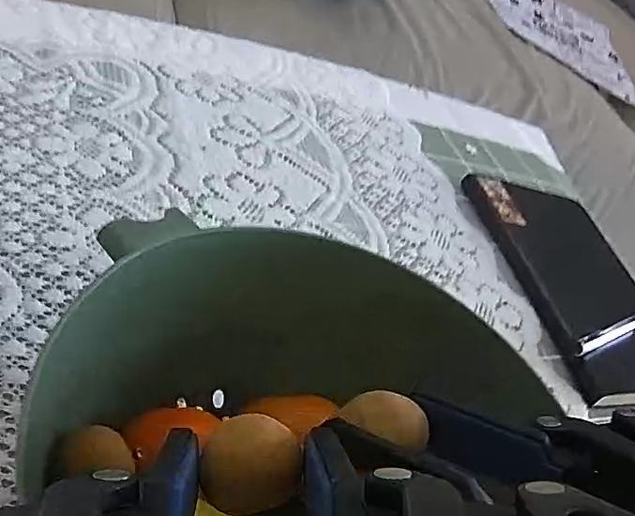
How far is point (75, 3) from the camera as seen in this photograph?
506mm

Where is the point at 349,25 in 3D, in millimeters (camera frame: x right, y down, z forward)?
(35, -236, 687)

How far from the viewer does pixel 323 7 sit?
684 mm

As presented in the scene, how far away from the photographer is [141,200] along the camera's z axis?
0.356 metres

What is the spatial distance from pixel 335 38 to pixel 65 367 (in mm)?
542

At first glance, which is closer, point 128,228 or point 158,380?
point 128,228

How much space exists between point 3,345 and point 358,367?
14.3 centimetres

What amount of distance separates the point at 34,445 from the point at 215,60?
40.0 cm

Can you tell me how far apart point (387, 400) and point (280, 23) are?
19.93 inches

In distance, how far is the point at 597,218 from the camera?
0.940 m

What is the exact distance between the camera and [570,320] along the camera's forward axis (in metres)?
0.445

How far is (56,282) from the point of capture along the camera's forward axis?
292mm

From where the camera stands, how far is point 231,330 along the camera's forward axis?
25.8cm

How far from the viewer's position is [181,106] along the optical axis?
439 millimetres

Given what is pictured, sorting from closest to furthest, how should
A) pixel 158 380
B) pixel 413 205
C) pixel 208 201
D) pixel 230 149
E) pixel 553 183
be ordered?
1. pixel 158 380
2. pixel 208 201
3. pixel 230 149
4. pixel 413 205
5. pixel 553 183

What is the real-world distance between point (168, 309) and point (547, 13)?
1.047 metres

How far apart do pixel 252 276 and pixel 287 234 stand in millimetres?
19

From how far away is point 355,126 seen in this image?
0.528 metres

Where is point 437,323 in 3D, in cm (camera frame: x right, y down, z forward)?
(4.7, 2.5, 27.0)

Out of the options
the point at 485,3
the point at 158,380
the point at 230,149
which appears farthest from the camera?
the point at 485,3

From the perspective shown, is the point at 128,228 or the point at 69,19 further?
the point at 69,19

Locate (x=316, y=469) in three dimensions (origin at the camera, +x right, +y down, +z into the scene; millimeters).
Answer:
(0, 41, 133)

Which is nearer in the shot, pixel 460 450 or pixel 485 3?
pixel 460 450
